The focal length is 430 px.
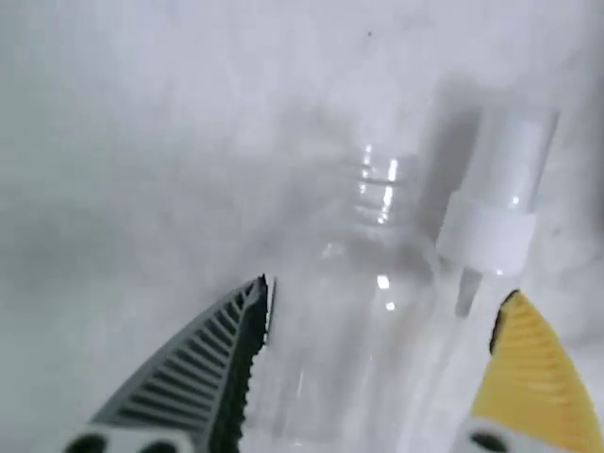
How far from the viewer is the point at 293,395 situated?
0.146 meters

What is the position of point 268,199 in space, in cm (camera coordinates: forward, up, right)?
(12.9, 0.9, -1.0)

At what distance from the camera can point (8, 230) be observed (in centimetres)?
13.4

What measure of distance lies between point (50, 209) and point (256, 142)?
0.067 meters

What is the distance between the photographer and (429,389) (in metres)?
0.147

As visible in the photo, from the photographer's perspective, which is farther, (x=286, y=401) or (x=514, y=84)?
(x=286, y=401)

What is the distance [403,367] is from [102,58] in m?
0.132

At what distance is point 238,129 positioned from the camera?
0.403 feet

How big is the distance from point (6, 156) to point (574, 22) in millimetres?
164

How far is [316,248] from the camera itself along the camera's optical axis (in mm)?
133

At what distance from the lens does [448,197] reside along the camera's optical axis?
0.127m

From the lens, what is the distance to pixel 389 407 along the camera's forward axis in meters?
0.148

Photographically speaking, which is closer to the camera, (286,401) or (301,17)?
(301,17)

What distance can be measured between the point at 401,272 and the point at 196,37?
9.1 cm

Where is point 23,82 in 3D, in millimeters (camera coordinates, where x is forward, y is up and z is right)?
(121, 41, -79)

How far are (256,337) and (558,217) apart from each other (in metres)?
0.095

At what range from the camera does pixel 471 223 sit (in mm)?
129

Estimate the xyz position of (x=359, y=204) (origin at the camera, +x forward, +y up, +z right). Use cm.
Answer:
(12.8, 0.7, 1.7)

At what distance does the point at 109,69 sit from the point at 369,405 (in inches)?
5.23

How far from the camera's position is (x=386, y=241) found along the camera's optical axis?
0.431 feet
